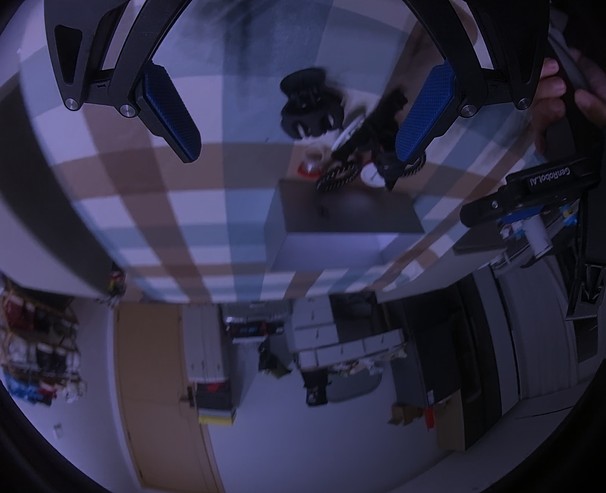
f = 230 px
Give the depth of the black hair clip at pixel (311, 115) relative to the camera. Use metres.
0.14

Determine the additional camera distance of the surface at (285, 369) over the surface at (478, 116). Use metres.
1.52

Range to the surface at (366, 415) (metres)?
1.69

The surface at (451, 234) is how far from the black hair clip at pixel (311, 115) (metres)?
0.46

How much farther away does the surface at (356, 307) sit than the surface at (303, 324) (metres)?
0.30

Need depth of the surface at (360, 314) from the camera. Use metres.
2.04

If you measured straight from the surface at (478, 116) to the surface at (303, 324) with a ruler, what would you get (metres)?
1.76

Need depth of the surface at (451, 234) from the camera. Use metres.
0.45

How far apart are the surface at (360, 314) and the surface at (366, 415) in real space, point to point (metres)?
1.10

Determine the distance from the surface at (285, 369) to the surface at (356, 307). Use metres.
0.84

